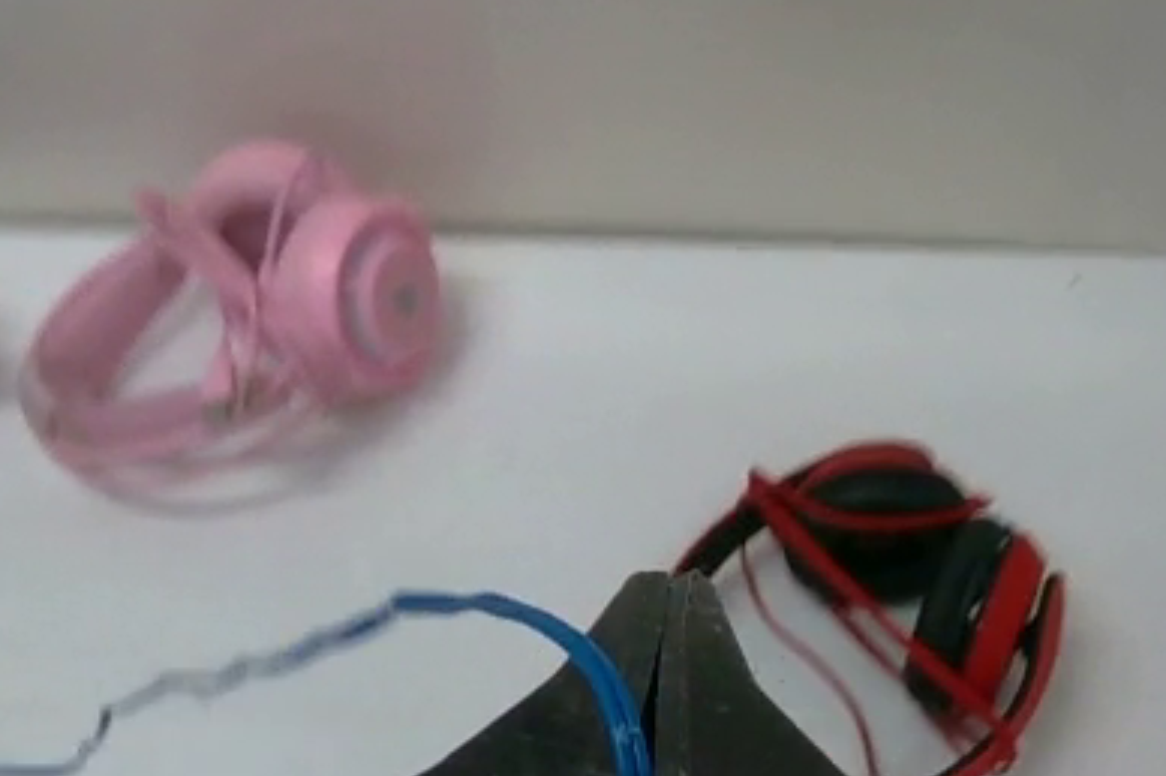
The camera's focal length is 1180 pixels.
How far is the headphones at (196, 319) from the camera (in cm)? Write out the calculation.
Real span: about 21.6 cm
Opposite edges: (23, 393), (421, 224)
Span in pixels = sqrt((421 - 23)^2 + (393 - 224)^2) = 432 px
Distance = focal length * real span / span in pixels = 1180 * 21.6 / 432 = 59.0 cm
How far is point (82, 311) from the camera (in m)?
0.63
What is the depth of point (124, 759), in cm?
51.9
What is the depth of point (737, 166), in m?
0.68
